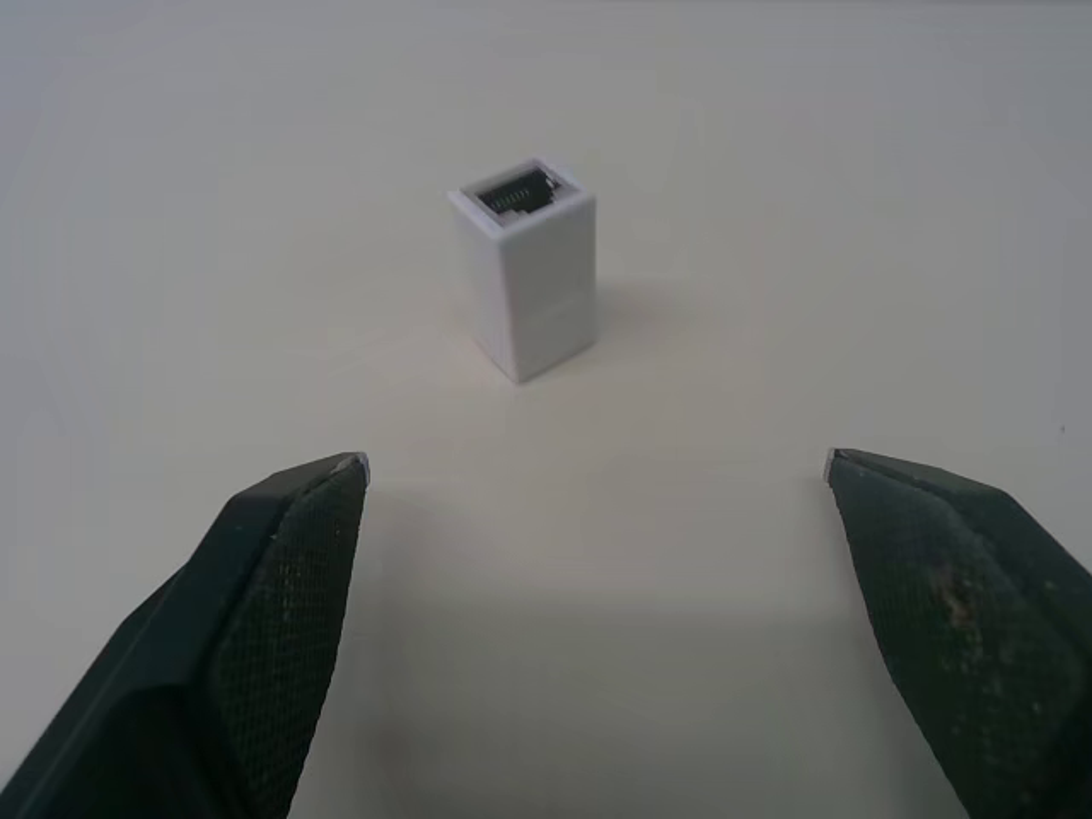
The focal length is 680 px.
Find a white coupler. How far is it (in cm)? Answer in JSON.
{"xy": [524, 263], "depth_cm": 10.9}
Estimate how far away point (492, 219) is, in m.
0.106
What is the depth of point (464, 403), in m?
0.129
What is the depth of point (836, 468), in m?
0.098
